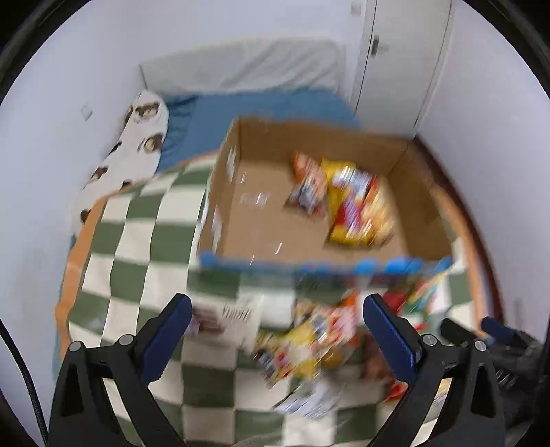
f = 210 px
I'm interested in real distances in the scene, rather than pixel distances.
Measure the straight-line distance from point [393, 75] to point [252, 126].
201.6 centimetres
Give a pixel on the checkered desk, and its distance along the optical axis in cm.
[144, 241], 30.0 centimetres
Give the depth of point [157, 82] relative to the camera.
108.9 centimetres
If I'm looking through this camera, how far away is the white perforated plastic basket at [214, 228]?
no white perforated plastic basket visible
